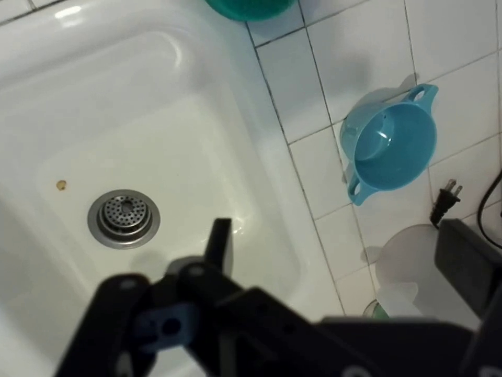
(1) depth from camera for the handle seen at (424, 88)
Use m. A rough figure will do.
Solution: 0.39 m
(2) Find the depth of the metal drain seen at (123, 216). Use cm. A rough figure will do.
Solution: 63 cm
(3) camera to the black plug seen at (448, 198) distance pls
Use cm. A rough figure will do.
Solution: 52 cm
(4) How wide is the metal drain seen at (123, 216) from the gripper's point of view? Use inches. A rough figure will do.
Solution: 4 in
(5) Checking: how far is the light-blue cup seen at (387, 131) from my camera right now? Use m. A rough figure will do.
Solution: 0.46 m
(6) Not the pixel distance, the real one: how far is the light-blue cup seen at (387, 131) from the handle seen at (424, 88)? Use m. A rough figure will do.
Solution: 0.08 m
